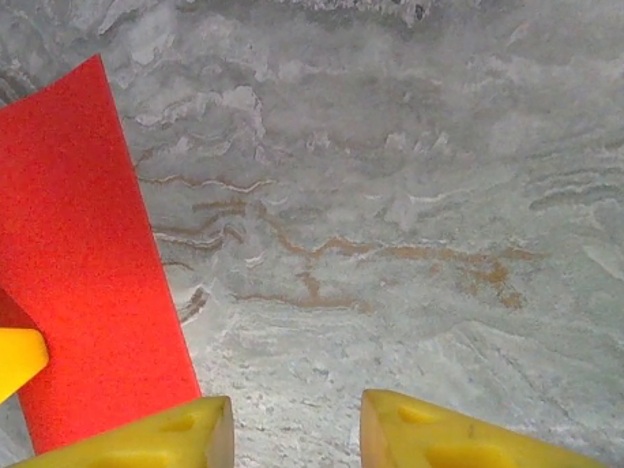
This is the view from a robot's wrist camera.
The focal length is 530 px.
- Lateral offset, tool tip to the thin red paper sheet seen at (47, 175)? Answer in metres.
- Left by 0.102 metres.
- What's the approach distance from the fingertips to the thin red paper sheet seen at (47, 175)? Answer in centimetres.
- About 13.7 centimetres.
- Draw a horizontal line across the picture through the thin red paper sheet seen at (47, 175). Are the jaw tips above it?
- No.
